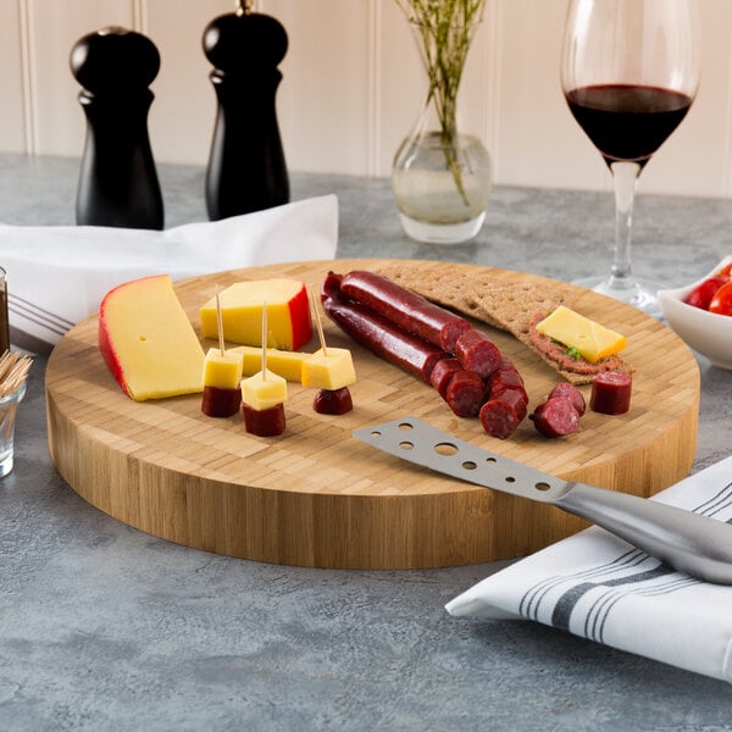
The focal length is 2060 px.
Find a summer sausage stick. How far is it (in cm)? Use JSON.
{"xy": [404, 308], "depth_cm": 111.8}
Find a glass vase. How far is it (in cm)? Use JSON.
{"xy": [441, 155], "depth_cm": 138.6}
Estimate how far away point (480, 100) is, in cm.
164.0
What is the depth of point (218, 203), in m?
1.45
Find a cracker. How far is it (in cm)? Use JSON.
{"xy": [489, 301], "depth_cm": 118.3}
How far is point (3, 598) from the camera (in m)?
0.95
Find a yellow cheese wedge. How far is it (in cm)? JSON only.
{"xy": [149, 340], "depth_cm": 109.5}
